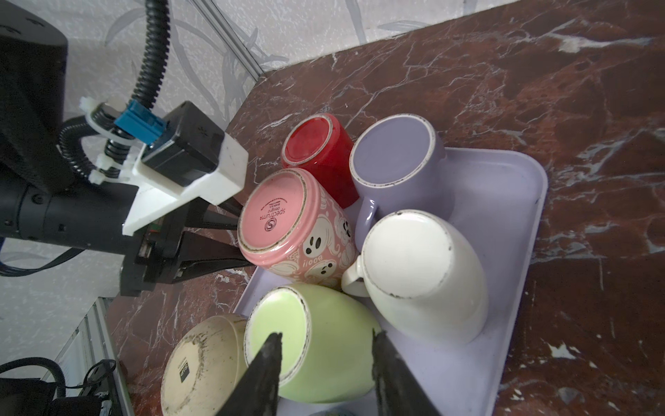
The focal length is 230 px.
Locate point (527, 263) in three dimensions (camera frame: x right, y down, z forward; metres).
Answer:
(0.155, 0.038, 0.177)

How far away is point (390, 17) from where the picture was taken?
44.8 centimetres

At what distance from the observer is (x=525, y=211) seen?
203 millimetres

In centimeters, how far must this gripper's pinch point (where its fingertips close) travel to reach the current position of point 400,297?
5.4

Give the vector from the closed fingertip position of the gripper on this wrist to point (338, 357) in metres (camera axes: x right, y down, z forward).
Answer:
(0.011, 0.043, 0.064)

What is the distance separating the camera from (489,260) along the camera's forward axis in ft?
0.66

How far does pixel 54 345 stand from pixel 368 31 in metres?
0.97

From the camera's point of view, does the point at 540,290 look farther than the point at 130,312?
No

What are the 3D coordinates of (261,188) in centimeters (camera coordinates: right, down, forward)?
(-5.7, -1.8, 21.6)

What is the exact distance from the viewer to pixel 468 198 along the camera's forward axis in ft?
0.76

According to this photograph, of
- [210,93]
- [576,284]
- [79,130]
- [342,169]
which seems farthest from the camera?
[210,93]

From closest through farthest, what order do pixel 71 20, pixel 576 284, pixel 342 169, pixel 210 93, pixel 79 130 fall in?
1. pixel 79 130
2. pixel 576 284
3. pixel 342 169
4. pixel 71 20
5. pixel 210 93

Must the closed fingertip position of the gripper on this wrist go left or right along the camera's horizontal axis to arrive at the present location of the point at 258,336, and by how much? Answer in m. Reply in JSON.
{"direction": "left", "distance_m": 0.045}

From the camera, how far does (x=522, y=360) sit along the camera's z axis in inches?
6.56

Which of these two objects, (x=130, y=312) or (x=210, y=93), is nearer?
(x=130, y=312)

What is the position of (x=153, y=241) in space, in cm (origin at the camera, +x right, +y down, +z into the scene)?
(-12.0, 2.1, 16.5)

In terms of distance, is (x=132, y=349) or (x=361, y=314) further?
(x=132, y=349)

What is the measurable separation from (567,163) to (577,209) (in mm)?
43

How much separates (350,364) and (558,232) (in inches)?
7.55

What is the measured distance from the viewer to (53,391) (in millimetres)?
320

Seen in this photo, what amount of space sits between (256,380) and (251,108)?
654 mm

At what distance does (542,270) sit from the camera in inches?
7.19

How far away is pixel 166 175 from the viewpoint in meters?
0.13

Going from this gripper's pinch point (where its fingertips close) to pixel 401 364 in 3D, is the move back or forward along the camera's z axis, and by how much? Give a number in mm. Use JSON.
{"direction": "back", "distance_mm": 20}

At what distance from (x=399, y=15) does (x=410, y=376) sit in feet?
1.80

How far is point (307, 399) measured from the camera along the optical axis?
0.15m

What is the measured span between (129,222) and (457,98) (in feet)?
1.18
